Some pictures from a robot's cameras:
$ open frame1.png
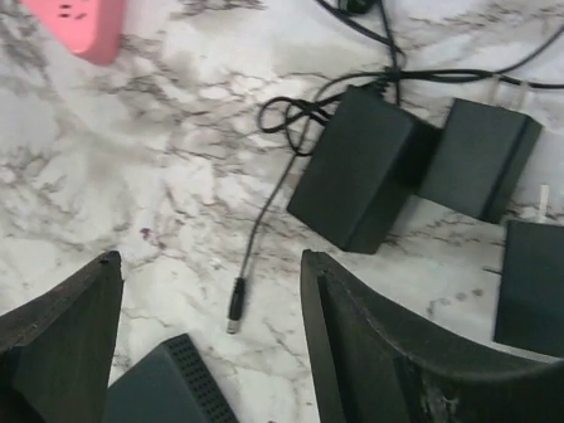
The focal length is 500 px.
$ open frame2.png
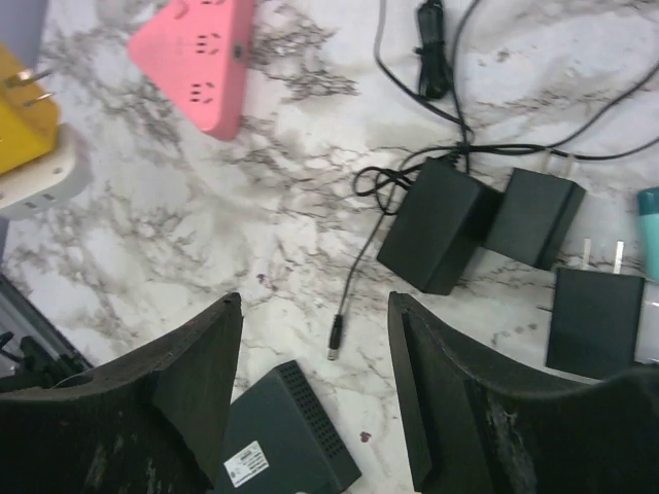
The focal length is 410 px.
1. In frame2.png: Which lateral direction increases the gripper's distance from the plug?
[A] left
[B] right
[A] left
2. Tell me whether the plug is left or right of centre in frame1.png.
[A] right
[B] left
[A] right
